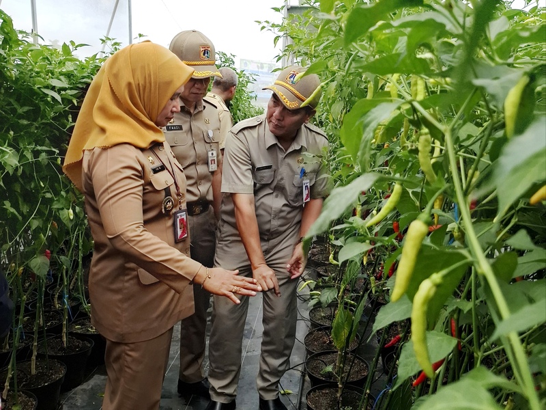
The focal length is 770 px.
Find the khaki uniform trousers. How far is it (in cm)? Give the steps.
Position in the image: (200, 296)
Edge pixels: (190, 382), (211, 206)
Span in the image = sqrt((211 - 190)^2 + (382 - 206)^2) = 177 px
True span: about 83.2 cm
Depth = focal length * true span / span in the image = 770 * 83.2 / 177 = 361.9 cm
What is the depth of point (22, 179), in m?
3.144
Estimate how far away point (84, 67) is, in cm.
351.0
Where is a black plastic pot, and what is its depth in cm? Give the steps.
Position in the image: (332, 361)
Edge pixels: (305, 366), (368, 372)
Span in the image = sqrt((368 - 305)^2 + (372 - 366)^2) = 63 px
True span: about 29.1 cm
Depth = focal length * true span / span in the image = 770 * 29.1 / 63 = 355.7 cm
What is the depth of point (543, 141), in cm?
154.7
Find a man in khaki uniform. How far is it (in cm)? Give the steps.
Position in the image: (200, 191)
Edge pixels: (197, 33), (197, 393)
Span in the image = 393 - 33 = 360 px
True span: about 169.3 cm
Depth = focal length * true span / span in the image = 770 * 169.3 / 360 = 362.1 cm
